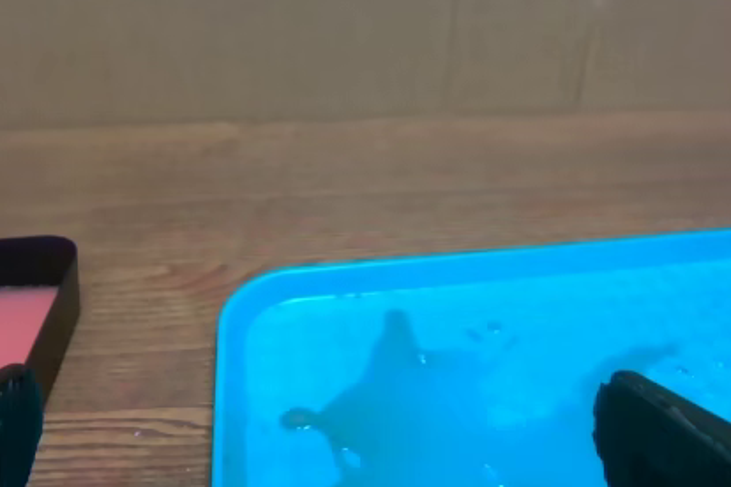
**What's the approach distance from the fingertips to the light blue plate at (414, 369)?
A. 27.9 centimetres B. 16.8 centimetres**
B

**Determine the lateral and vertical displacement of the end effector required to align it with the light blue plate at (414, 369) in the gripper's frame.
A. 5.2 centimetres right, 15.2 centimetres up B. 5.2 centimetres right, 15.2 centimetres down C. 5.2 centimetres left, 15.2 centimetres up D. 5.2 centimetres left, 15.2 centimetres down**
B

